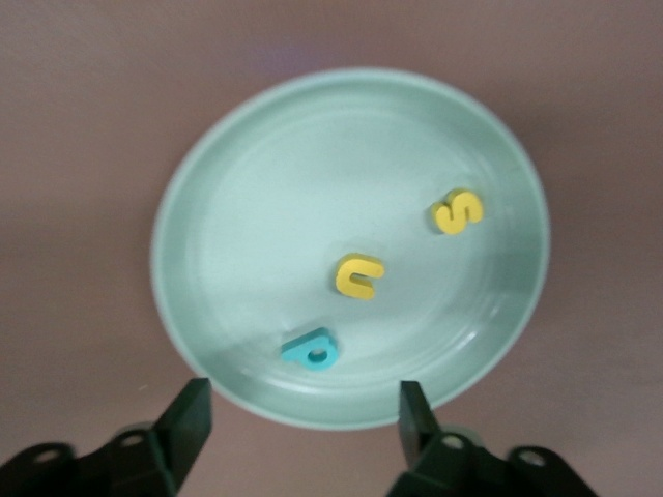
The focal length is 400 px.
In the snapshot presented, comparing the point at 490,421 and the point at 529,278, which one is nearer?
the point at 529,278

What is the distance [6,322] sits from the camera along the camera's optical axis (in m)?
0.221

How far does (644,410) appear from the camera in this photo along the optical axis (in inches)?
11.66

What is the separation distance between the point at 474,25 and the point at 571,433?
0.955 feet

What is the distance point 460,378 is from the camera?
0.237m

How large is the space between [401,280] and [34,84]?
20.1 cm

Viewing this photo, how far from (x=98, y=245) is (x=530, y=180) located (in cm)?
22.0

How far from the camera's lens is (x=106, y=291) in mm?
219

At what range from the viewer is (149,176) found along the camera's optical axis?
0.647 feet

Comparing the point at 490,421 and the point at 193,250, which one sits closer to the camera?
the point at 193,250

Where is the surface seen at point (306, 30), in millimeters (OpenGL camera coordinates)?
(-12, 98, -178)

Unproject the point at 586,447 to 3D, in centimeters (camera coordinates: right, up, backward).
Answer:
(19.6, -15.3, -30.7)

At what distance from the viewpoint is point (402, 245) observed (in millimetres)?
221

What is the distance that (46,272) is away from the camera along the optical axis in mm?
212

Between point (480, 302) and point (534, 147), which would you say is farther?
point (480, 302)

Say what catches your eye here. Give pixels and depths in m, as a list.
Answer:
- green plate (208, 207): 0.196 m

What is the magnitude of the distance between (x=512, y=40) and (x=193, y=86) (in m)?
0.151

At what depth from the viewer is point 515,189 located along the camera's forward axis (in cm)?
19.7
